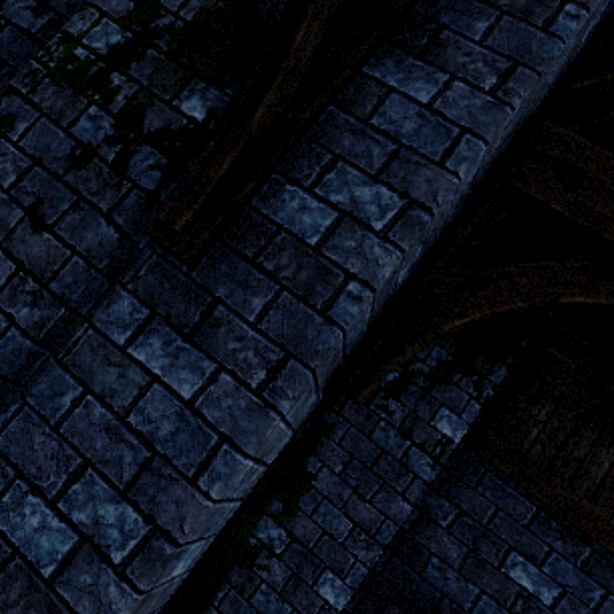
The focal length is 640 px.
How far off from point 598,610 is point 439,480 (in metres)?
1.34

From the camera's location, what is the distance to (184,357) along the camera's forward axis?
2.37m

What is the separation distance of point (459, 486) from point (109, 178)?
12.9 ft

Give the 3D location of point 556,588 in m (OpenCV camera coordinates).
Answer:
(1.78, 2.02, 5.18)

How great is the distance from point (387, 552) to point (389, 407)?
1097 mm

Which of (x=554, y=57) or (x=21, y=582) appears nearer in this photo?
(x=21, y=582)

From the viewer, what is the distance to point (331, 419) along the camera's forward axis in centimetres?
526

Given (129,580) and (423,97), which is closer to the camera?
(129,580)

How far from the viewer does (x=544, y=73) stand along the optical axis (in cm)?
268

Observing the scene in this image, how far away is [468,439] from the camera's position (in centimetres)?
542

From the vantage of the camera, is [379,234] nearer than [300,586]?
Yes

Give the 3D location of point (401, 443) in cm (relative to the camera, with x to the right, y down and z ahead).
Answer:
(69, 102, 520)

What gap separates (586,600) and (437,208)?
154 inches

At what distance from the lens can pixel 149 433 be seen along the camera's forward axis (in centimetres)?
230

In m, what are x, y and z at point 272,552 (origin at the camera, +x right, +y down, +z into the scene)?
(-0.29, 1.81, 5.03)

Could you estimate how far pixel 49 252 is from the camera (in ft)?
8.20

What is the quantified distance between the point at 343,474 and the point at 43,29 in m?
3.77

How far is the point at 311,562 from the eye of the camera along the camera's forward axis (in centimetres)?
500

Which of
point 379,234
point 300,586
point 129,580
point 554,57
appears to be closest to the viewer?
point 129,580

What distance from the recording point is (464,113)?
2.57 metres

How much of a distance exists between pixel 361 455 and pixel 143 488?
3.12 metres

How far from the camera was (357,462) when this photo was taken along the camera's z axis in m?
5.18

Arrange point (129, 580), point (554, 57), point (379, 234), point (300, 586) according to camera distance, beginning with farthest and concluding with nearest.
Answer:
point (300, 586) > point (554, 57) > point (379, 234) > point (129, 580)
